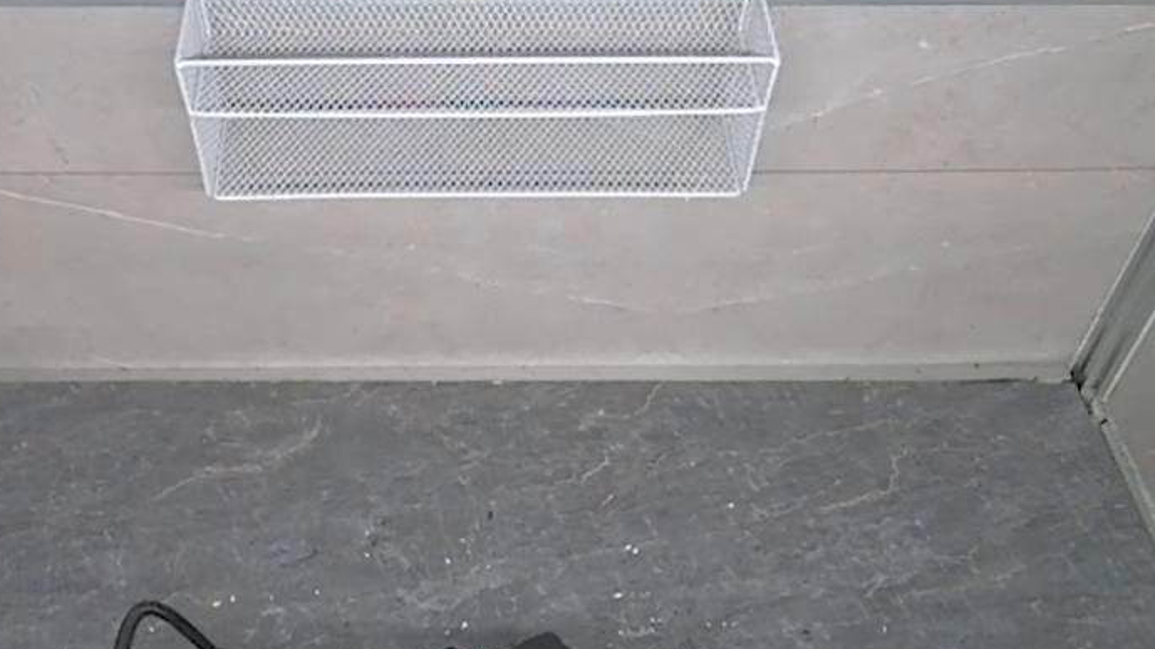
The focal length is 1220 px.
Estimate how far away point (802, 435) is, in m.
1.19
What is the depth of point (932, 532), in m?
1.12
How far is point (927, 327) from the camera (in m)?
1.24
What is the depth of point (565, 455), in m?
1.18
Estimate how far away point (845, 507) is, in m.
1.13
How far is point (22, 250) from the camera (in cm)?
115.5
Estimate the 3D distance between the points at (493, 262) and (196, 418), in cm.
32.8
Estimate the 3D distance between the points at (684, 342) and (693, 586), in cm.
29.3
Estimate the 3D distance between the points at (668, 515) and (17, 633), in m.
0.58
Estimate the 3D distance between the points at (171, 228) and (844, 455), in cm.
67.4
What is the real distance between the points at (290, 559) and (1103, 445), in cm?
83.1
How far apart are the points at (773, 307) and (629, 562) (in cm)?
31.3
